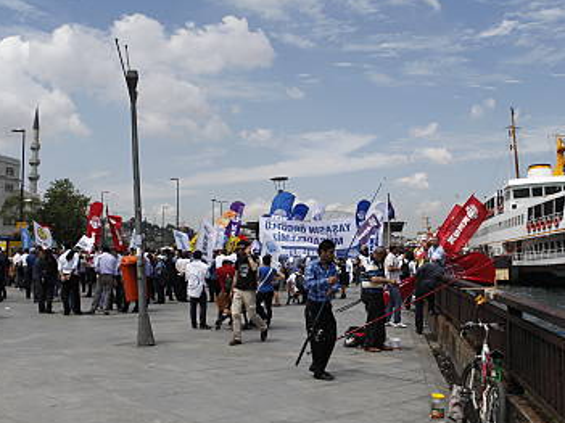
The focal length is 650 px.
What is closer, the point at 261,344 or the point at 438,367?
the point at 438,367

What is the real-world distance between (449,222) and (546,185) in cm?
3135

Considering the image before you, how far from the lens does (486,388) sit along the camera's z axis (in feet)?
18.2

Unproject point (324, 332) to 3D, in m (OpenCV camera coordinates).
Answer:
(0.58, 1.63, 8.85)

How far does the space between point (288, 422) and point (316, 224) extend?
9940mm

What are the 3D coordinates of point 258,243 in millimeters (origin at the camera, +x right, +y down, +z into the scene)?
(-794, 1102, 22594)

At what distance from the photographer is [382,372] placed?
9491 mm

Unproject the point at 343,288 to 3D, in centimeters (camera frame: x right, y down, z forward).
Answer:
(261, 327, 2745)

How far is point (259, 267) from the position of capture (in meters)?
15.7

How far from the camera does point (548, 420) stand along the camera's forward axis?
16.3 feet

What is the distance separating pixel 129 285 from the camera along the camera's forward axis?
18898 mm

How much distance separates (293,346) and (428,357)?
8.45ft

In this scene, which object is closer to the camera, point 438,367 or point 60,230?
point 438,367

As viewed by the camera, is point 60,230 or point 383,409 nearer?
point 383,409

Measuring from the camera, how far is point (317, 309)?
9.35 m

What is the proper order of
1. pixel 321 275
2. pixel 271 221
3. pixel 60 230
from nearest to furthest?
pixel 321 275 → pixel 271 221 → pixel 60 230

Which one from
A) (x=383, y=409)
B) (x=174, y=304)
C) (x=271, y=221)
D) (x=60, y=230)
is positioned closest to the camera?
(x=383, y=409)

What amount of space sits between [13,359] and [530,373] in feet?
26.8

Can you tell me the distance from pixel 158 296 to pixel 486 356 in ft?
62.5

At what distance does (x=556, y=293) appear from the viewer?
33.9m

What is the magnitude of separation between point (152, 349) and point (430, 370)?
4.84 metres

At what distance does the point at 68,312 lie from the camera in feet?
61.0

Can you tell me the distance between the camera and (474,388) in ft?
20.0
